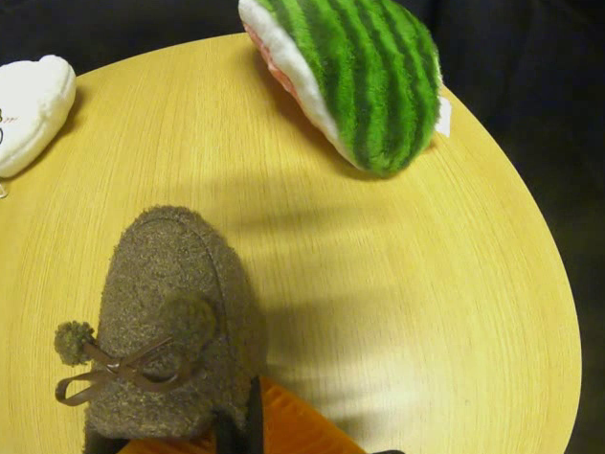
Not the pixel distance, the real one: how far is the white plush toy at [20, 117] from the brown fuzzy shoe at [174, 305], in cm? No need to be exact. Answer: 32 cm.
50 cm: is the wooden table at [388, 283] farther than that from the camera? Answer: No.
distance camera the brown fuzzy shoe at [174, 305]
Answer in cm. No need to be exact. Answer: 11 cm.
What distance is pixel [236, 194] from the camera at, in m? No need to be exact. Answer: 0.22 m.
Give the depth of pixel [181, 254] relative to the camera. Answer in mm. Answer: 133 mm.
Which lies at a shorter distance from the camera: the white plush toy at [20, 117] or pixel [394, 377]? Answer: Pixel [394, 377].
